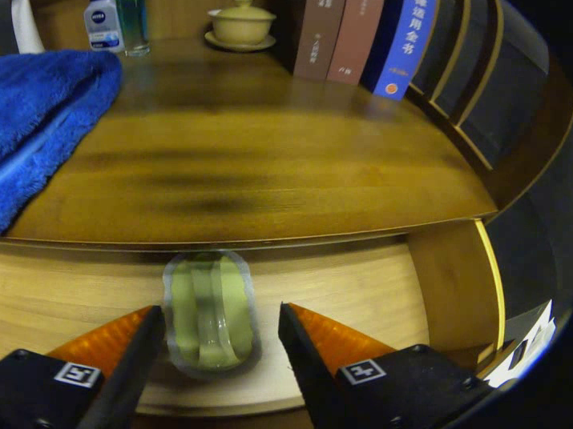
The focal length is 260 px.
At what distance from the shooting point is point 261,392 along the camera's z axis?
0.549 ft

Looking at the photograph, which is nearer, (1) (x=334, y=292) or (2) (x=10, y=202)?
(2) (x=10, y=202)

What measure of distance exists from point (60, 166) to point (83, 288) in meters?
0.136

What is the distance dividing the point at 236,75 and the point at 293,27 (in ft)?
0.294

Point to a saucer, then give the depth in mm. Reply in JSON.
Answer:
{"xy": [240, 46], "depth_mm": 235}

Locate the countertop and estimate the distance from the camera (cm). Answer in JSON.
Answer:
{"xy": [224, 169], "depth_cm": 14.4}

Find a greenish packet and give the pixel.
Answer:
(211,313)

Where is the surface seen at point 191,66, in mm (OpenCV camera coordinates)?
(-86, -173, 212)

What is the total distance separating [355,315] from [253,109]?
0.223 m

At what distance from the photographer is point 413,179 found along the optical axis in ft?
0.582

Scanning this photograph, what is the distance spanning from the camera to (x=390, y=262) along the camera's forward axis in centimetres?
26.5

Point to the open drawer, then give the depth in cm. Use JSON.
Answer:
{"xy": [64, 297], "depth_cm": 16.4}

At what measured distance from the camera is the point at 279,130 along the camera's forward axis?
174 millimetres

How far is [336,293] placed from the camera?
9.25 inches

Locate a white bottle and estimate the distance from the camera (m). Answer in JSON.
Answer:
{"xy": [103, 21], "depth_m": 0.169}

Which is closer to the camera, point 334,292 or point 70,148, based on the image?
point 70,148

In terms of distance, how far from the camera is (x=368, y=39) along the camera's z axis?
19.3 cm

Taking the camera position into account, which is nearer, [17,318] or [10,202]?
[10,202]

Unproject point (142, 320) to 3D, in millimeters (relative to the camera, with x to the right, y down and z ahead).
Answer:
(-69, 64, 108)

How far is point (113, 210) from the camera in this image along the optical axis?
0.371 ft

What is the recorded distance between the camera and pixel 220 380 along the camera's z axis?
16.6cm

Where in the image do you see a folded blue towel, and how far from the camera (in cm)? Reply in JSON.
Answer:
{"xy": [8, 129], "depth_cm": 7.1}

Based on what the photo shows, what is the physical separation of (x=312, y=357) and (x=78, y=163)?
0.577 ft
